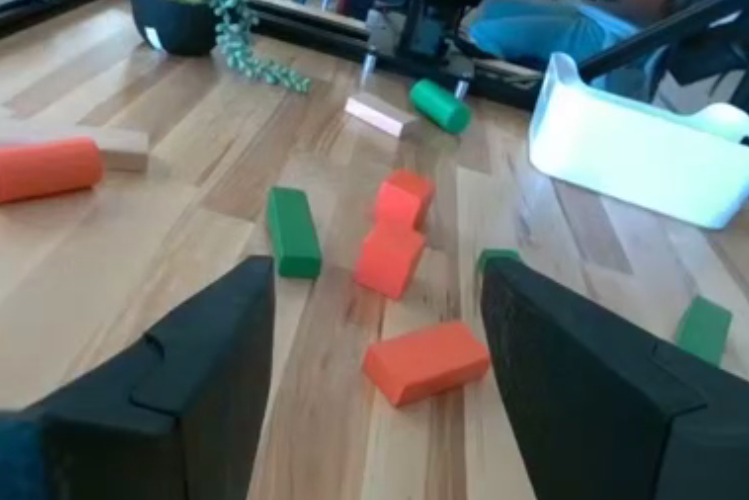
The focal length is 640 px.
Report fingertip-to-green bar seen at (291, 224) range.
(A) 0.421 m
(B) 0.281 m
(B) 0.281 m
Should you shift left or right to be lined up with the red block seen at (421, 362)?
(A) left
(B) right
(B) right
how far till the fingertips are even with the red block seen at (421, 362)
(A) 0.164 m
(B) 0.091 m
(A) 0.164 m
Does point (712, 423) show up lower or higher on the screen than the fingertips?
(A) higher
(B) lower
(B) lower
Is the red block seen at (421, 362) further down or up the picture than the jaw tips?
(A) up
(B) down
(B) down
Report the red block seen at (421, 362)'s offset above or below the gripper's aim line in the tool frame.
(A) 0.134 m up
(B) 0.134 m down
(B) 0.134 m down
